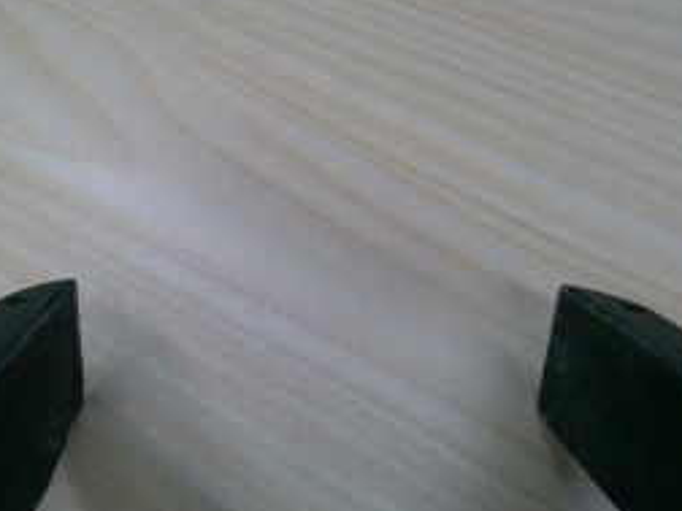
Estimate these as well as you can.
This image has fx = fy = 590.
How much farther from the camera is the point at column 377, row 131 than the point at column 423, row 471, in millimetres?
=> 36 mm
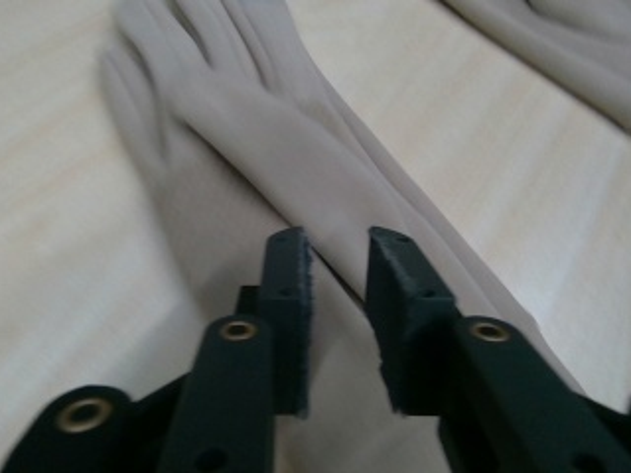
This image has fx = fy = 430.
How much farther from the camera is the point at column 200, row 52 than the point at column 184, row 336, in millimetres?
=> 39 mm
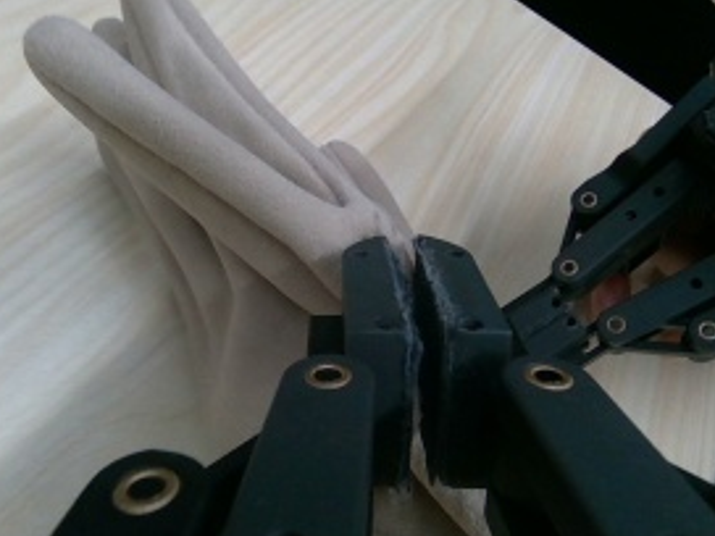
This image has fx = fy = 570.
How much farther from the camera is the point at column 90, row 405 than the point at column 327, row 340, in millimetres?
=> 62 mm
